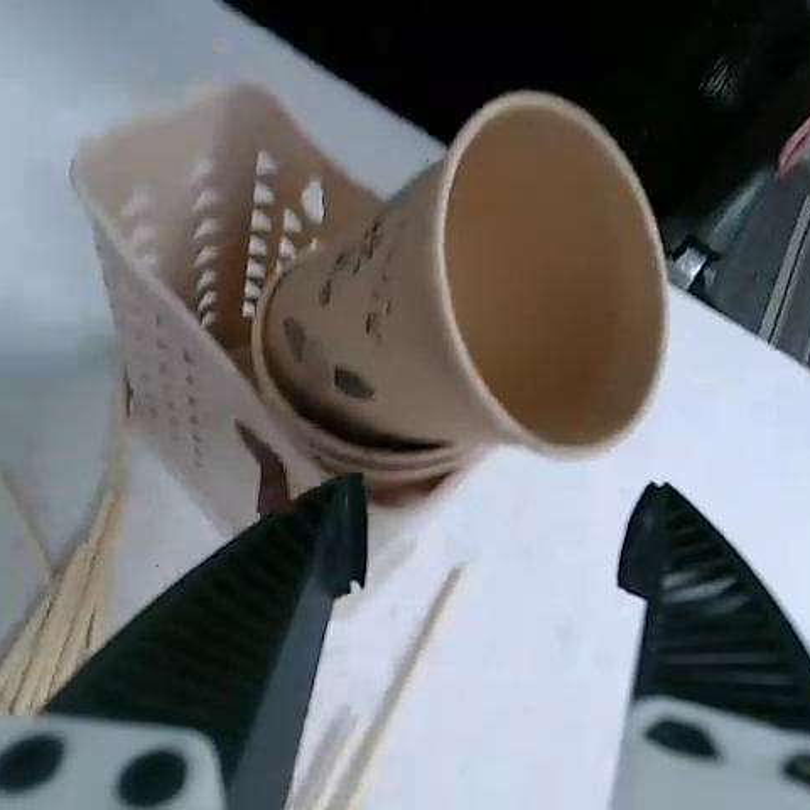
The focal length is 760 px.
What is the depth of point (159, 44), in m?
0.478
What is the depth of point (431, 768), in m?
0.317
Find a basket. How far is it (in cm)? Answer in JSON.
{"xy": [205, 193], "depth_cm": 28.1}
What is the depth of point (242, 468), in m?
0.270
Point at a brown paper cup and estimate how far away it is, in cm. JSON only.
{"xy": [490, 313], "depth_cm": 21.7}
